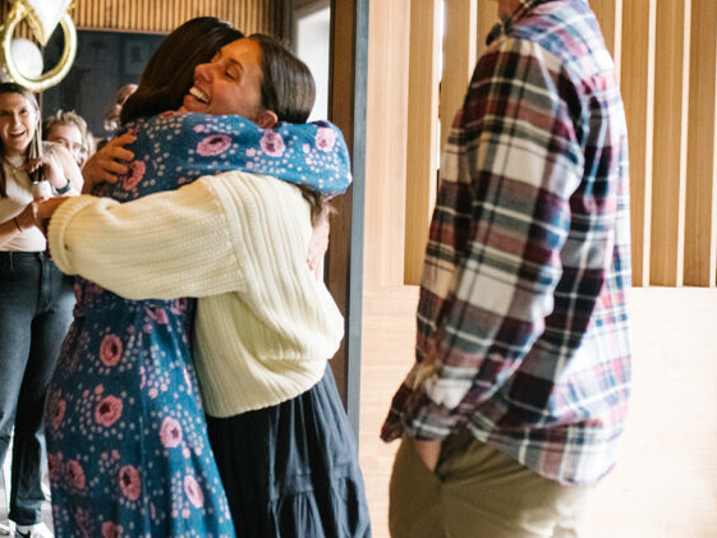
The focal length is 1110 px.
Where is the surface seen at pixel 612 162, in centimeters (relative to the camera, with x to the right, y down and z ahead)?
(33, -14, 147)

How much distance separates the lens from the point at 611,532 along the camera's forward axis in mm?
3117

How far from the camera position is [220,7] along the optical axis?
8.64 m

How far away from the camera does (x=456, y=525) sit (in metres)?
1.52

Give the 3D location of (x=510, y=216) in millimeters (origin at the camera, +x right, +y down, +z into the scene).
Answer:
(189, -66, 1399)

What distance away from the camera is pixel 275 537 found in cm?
195

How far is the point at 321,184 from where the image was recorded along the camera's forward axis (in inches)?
75.9

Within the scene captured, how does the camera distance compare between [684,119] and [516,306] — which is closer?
[516,306]

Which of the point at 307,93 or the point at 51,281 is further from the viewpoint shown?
the point at 51,281

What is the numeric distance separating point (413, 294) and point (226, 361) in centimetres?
102

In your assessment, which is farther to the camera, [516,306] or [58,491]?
[58,491]

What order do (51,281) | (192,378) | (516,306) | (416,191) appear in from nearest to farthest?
(516,306) < (192,378) < (416,191) < (51,281)

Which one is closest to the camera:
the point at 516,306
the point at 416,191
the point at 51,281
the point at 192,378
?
the point at 516,306

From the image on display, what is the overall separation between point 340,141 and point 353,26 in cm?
86

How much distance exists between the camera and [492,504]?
1505 mm

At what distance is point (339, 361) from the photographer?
2.78 metres

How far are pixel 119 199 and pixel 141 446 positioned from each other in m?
0.41

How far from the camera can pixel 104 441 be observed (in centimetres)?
184

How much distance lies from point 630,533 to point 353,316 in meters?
1.05

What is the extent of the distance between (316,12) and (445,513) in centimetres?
685

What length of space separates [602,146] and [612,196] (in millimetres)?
73

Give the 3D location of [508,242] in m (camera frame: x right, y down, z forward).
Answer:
(0.19, -0.03, 1.40)

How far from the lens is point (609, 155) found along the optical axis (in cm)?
147
